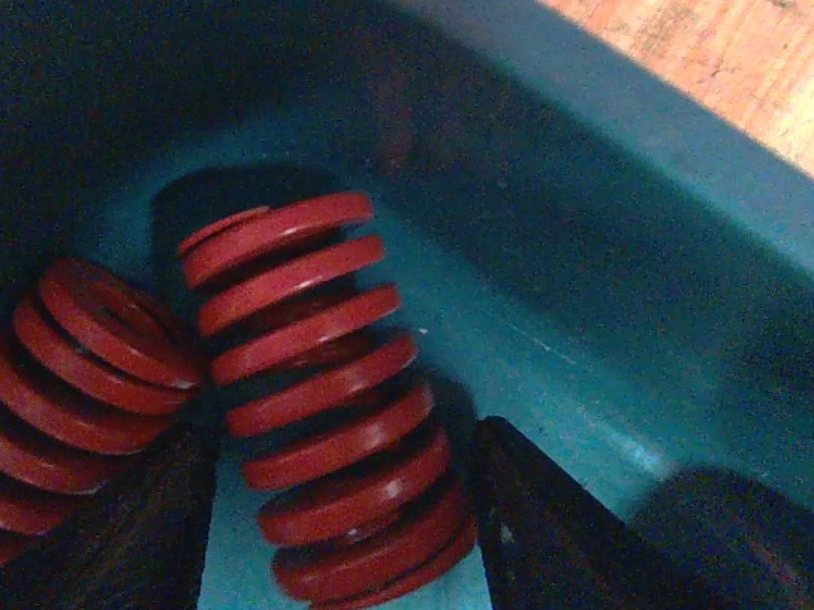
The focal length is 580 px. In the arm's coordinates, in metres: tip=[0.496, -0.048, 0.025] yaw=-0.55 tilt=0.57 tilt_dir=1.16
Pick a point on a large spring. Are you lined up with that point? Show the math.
Large spring: at (370, 524)
Going straight down, the gripper lands at: (343, 448)
Gap right in the image ≈ 0.005 m
Gap up in the image ≈ -0.006 m
Image right, in the arm's axes = (cos(yaw), sin(yaw)) = (cos(-0.55), sin(-0.55)) = (0.853, -0.523)
Image up, in the arm's axes = (-sin(yaw), cos(yaw)) = (0.523, 0.853)
Move = gap right × image right + gap up × image up = 0.005 × (0.853, -0.523) + (-0.006) × (0.523, 0.853) = (0.001, -0.008) m
Goal = tip + move = (0.496, -0.048) + (0.001, -0.008) = (0.497, -0.056) m
Distance to move = √(0.001² + (-0.008)²) = 0.008 m
Lined up (within 0.02 m)? 0.008 < 0.02, so yes
